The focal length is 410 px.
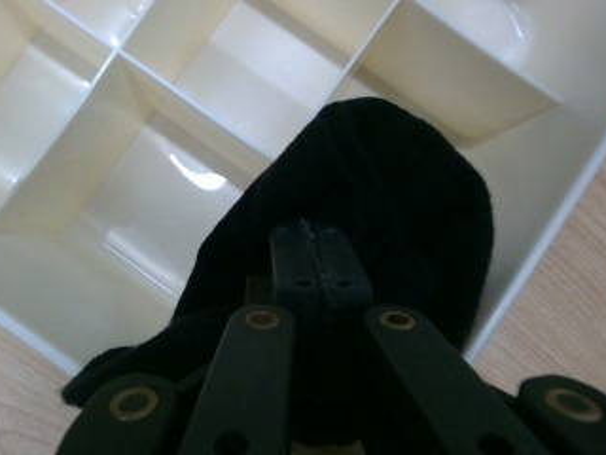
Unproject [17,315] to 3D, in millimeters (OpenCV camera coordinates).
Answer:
(-61, 19, 83)

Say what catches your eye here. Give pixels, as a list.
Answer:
- black cloth (379,200)

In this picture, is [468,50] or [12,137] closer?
[468,50]

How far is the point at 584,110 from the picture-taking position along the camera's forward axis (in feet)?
0.384

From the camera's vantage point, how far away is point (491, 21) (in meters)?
0.179

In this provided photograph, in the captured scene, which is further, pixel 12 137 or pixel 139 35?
pixel 12 137

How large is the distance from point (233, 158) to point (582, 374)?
0.165 meters

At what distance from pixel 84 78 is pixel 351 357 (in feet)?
0.493

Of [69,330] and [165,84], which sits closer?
[69,330]

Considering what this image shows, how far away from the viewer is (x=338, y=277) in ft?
0.267

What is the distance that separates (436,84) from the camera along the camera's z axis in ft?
0.499

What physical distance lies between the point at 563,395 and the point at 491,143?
0.120 metres

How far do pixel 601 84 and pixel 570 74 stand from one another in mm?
33

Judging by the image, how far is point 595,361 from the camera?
17.7 centimetres

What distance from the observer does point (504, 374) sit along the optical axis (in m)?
0.173

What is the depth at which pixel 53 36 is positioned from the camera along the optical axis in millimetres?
156

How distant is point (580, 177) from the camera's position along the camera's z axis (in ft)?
0.317

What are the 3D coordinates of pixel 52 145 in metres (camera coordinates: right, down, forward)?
(-0.072, -0.024, 0.112)
